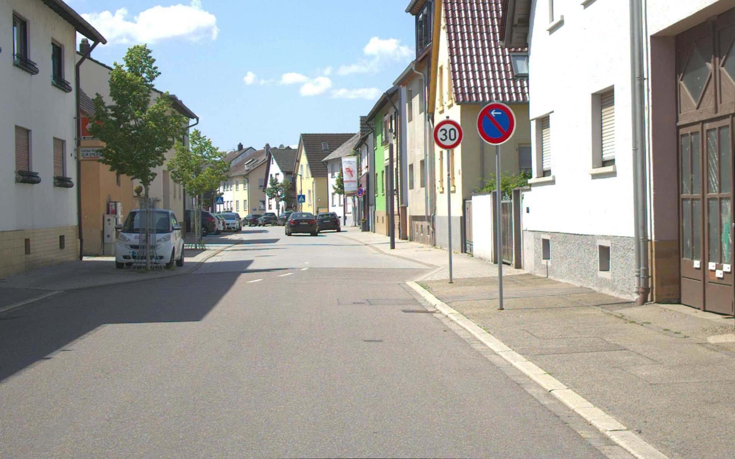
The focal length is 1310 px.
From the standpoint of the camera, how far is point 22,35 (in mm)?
30970

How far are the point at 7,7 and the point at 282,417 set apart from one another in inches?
869

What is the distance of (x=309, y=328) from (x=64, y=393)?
20.5 feet

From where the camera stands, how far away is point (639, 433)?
8.79 meters

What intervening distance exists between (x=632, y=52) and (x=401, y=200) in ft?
178

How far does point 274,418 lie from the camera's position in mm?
9561

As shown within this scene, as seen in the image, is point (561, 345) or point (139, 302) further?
point (139, 302)

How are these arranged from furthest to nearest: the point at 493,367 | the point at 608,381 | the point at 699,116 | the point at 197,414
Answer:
1. the point at 699,116
2. the point at 493,367
3. the point at 608,381
4. the point at 197,414

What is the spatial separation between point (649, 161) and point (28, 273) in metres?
17.4

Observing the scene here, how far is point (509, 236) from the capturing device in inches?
1321

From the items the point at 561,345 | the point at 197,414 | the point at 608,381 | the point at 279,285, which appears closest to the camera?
the point at 197,414

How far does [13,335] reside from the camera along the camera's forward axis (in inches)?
659

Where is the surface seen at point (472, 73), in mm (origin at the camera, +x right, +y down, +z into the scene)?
(3455, -4844, 42253)

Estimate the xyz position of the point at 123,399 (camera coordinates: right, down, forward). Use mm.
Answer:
(-1917, 1376, 10402)

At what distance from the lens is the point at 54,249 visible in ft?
112

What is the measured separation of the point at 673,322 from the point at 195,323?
20.4 ft

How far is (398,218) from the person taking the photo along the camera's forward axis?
243ft

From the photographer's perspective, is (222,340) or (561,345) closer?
(561,345)

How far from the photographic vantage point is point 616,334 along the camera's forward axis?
1517 cm

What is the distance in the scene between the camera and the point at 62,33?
35.8 metres

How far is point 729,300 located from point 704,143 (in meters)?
2.26

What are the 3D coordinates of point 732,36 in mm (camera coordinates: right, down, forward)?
(4414, -2241, 15734)

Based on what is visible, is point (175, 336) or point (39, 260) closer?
point (175, 336)
